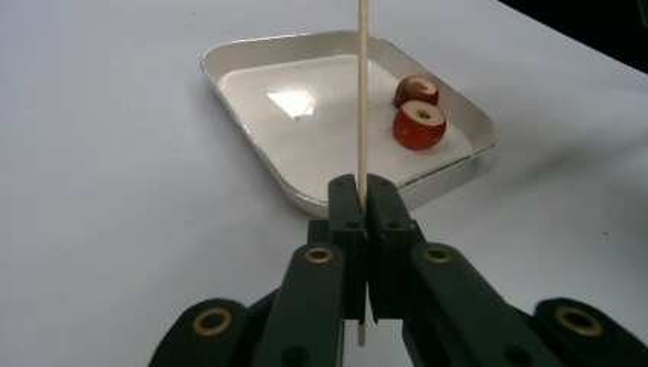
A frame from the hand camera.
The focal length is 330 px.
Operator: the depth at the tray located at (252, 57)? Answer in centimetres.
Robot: 23.0 centimetres
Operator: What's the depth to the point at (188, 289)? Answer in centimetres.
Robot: 12.5 centimetres
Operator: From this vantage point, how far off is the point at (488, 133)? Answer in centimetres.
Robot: 20.9 centimetres
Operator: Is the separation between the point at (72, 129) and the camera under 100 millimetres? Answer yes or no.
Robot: No
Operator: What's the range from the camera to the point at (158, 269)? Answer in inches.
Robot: 5.0 inches
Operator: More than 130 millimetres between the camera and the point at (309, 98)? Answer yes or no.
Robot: Yes
